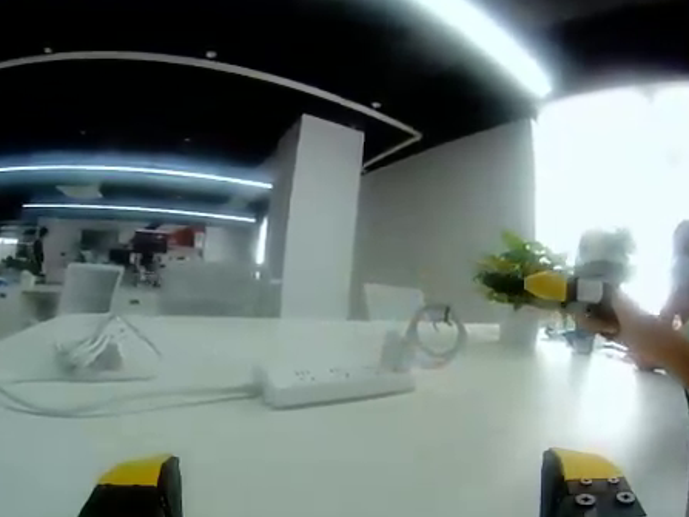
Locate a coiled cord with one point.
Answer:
(435, 334)

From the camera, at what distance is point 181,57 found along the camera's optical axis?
2243 millimetres

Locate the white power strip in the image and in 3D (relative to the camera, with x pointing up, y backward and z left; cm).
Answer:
[336, 383], at (-13.1, -32.6, 0.9)

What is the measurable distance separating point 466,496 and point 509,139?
2708 millimetres

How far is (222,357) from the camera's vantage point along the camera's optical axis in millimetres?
420

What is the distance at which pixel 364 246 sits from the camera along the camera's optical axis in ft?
12.49

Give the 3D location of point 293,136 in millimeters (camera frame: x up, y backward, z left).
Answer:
(1268, -3195, 522)

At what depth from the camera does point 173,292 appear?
1.11 metres

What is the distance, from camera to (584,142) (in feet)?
5.77

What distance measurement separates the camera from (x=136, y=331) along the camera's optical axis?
1.493 ft

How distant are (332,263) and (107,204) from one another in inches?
125.64

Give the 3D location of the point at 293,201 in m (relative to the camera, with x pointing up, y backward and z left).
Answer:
(0.534, -2.982, 0.468)

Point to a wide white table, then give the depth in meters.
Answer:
(356, 493), 0.170 meters

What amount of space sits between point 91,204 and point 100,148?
0.75 meters

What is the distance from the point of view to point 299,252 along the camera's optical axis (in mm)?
2985

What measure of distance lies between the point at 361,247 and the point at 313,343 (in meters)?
3.29

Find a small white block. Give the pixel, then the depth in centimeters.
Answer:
(93, 360), 29.4 centimeters

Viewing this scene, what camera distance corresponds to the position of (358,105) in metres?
2.91

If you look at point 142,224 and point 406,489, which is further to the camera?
point 142,224

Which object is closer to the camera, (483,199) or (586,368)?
(586,368)

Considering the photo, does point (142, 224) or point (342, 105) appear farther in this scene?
point (142, 224)
